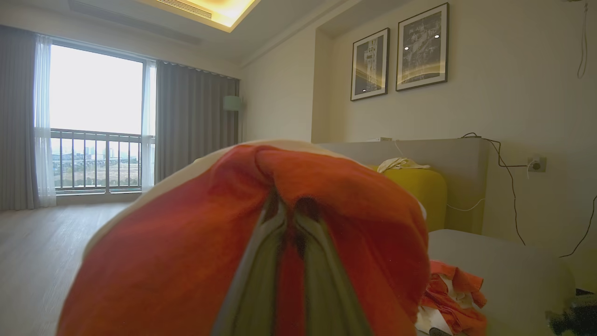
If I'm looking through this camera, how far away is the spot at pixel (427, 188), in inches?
51.7
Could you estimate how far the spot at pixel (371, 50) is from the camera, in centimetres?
219.4
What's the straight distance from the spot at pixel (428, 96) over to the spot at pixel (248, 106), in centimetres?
251.2
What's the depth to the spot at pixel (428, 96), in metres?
1.801
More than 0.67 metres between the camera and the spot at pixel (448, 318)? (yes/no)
no
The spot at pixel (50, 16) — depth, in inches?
91.5
